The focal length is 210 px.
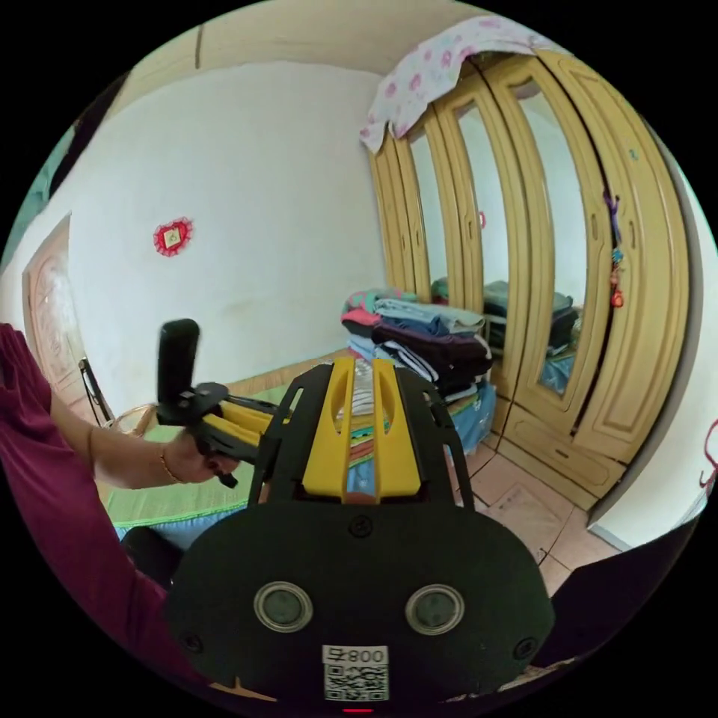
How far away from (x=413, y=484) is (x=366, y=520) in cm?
2.1

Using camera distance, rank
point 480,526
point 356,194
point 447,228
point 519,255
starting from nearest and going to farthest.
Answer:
1. point 480,526
2. point 519,255
3. point 447,228
4. point 356,194

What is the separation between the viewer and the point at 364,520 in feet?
0.154

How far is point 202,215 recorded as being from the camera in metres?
1.160

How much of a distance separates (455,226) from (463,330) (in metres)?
0.723

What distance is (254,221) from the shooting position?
1379 mm

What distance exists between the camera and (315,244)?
1.671m

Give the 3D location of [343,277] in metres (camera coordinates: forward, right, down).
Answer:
(1.897, -0.172, -0.836)

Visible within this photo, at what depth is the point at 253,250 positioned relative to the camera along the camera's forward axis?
1486 mm

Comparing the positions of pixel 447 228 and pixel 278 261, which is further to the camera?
pixel 278 261

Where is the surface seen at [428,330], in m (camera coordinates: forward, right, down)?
(1.023, 0.336, -0.176)

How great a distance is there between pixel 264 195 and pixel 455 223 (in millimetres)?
1533

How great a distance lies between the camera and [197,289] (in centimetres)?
140.1

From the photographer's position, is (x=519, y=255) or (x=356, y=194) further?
(x=356, y=194)

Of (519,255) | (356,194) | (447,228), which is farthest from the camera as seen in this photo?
(356,194)

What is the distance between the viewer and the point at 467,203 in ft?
3.113

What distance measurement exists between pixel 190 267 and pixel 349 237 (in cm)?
145.3

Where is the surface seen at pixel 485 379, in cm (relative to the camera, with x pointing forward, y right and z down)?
(106.3, 69.9, 7.7)

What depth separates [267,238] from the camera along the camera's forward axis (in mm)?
1490

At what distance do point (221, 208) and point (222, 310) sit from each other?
891 mm

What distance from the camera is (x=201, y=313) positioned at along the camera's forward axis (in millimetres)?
1496

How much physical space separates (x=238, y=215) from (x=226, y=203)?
169mm

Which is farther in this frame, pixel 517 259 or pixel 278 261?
pixel 278 261
